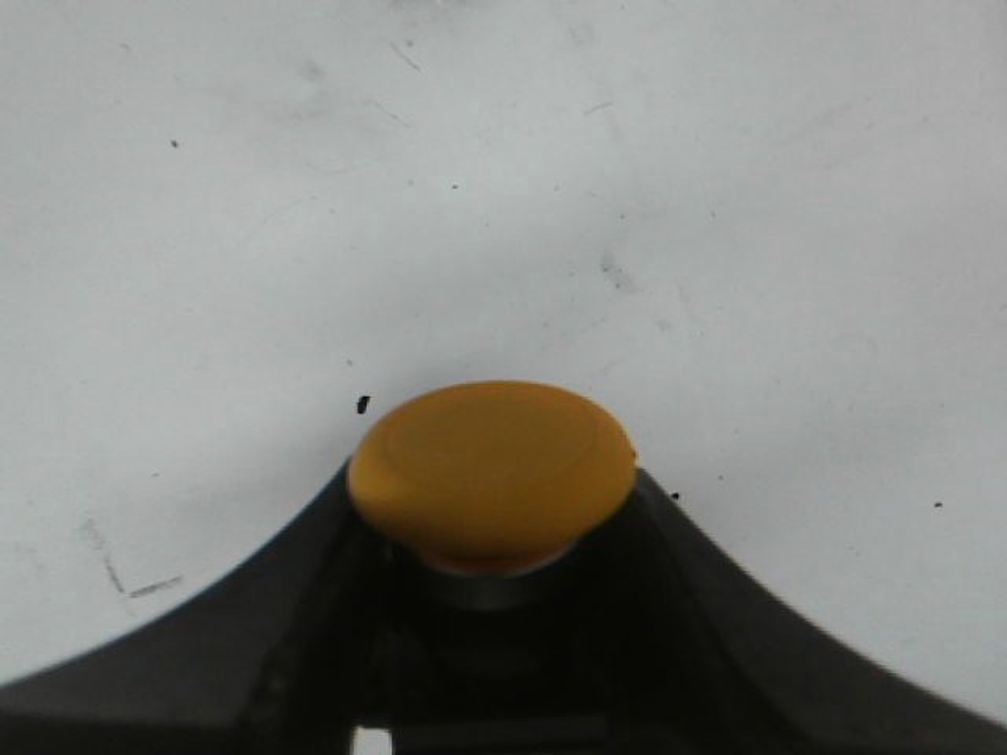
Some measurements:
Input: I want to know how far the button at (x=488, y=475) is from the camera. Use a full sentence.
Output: Seen from the camera, the button at (x=488, y=475) lies at a depth of 9.6 centimetres.
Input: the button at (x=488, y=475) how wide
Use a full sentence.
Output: The button at (x=488, y=475) measures 3.7 centimetres across.
